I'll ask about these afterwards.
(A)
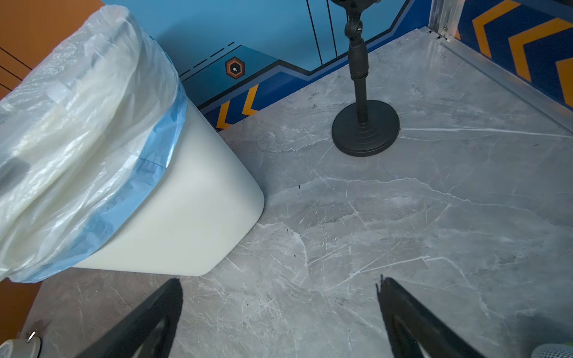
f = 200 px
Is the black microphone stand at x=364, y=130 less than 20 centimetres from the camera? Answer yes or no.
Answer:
No
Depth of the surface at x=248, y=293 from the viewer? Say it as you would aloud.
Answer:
Thirty-two centimetres
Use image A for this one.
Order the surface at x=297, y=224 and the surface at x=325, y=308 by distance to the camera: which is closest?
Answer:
The surface at x=325, y=308
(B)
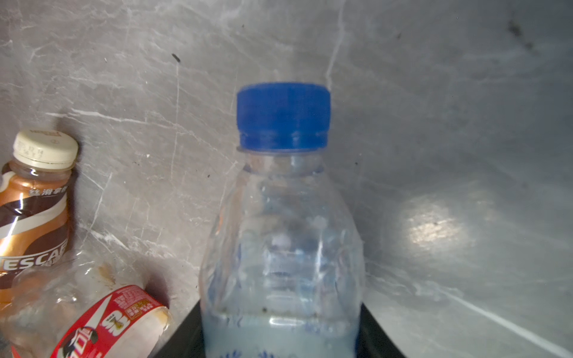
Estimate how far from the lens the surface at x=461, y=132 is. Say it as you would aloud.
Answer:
Eight centimetres
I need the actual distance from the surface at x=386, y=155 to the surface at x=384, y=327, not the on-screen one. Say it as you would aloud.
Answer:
Nine centimetres
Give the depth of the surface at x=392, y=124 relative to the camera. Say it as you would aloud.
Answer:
Nine centimetres
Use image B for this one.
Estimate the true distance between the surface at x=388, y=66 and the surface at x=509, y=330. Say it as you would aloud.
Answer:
Twelve centimetres
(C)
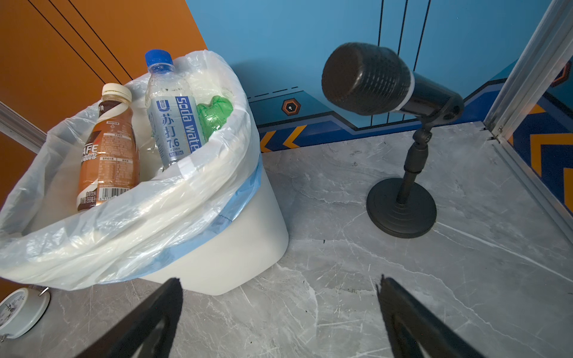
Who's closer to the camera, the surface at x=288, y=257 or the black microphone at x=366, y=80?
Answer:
The black microphone at x=366, y=80
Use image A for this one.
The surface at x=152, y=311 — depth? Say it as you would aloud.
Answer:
Seven centimetres
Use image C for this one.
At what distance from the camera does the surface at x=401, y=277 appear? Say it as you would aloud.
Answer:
Thirty-two centimetres
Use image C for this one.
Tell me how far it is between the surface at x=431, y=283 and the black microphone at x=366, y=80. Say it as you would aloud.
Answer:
Thirty-three centimetres
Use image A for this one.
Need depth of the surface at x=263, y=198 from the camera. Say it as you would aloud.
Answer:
Thirty-seven centimetres
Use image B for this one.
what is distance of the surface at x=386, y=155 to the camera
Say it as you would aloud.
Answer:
Nine centimetres
